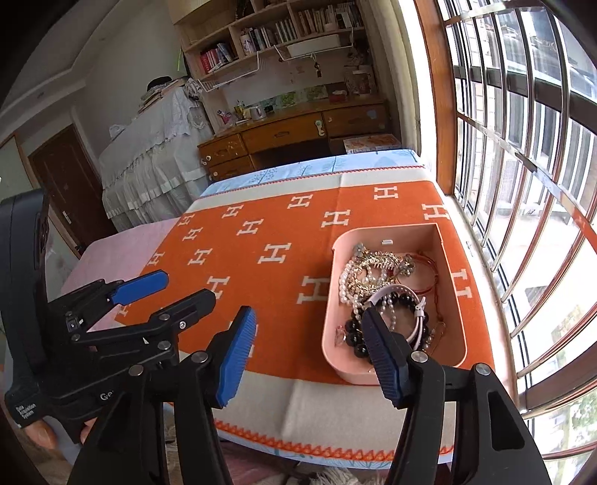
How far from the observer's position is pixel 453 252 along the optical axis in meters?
0.271

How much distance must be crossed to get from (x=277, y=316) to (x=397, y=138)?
0.995 m

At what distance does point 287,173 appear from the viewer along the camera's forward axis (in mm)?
595

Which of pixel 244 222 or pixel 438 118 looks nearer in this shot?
pixel 244 222

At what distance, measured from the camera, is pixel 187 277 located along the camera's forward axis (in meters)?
0.391

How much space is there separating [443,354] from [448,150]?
0.912 m

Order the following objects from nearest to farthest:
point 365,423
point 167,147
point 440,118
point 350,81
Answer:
point 365,423 → point 440,118 → point 350,81 → point 167,147

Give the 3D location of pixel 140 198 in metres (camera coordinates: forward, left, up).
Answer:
(1.443, 1.367, 0.476)

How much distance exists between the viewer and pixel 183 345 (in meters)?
0.281

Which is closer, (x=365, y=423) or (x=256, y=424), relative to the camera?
(x=365, y=423)

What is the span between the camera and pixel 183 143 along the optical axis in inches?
49.56

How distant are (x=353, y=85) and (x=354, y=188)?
3.941 ft

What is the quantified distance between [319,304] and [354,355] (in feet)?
0.269

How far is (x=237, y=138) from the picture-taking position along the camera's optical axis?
47.07 inches

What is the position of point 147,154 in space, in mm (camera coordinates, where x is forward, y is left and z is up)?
(1303, 1235, 785)

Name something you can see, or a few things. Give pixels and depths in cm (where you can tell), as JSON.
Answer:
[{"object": "orange H-patterned blanket", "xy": [269, 238], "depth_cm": 40.0}, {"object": "pink tray", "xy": [448, 283], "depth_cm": 20.4}, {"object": "barred window", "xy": [522, 149]}, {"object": "black bead bracelet", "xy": [355, 335]}, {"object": "wooden desk", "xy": [291, 134], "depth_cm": 113.8}, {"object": "white-strapped watch", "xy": [419, 317], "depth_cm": 19.2}]

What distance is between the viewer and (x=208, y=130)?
1407mm

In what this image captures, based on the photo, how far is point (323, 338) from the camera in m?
0.193
